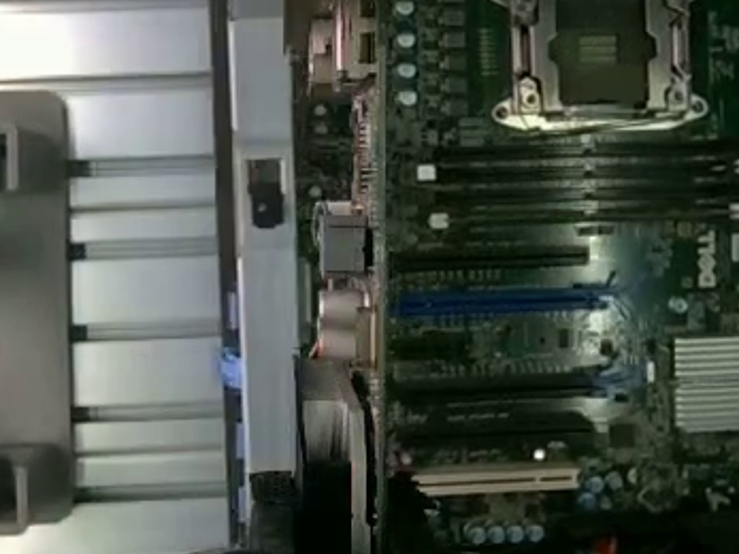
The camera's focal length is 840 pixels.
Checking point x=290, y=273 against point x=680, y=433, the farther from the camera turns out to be point x=680, y=433.
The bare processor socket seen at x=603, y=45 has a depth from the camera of 40 centimetres.
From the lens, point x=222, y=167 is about 38 centimetres away.
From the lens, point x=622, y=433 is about 41 centimetres away.
